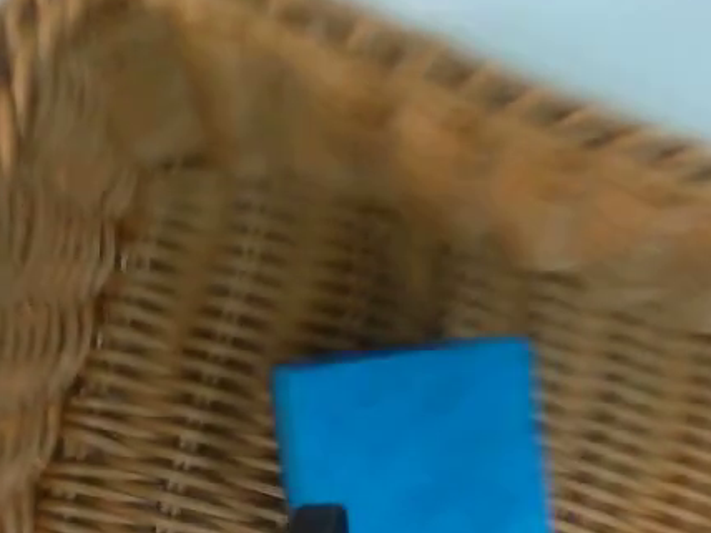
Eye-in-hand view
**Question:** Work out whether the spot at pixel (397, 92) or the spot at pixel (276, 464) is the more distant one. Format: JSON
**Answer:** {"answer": "spot at pixel (276, 464)"}

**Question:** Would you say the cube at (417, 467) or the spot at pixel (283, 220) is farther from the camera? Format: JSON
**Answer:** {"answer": "spot at pixel (283, 220)"}

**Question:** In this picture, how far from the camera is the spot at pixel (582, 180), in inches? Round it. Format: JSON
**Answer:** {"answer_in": 9}

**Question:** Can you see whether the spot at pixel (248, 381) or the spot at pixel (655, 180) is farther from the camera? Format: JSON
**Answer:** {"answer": "spot at pixel (248, 381)"}

